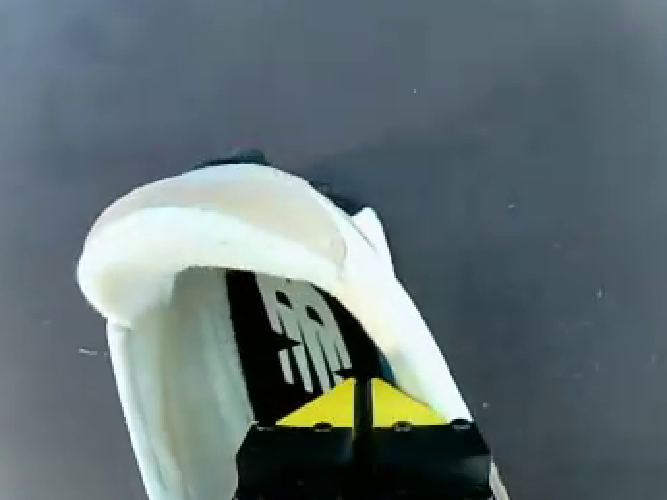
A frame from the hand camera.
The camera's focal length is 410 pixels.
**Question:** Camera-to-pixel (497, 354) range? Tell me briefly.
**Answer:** Close to 17.2 cm.

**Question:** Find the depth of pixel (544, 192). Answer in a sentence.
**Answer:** It's about 17.8 cm away.

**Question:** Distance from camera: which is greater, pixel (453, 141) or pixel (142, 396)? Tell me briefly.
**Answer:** Pixel (453, 141).

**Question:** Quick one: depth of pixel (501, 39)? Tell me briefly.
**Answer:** Estimated at 18.8 cm.

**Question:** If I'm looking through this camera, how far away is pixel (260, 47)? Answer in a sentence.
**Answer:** It's about 19.5 cm away.

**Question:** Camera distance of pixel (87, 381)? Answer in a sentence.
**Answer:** Pixel (87, 381) sits about 18.2 cm away.

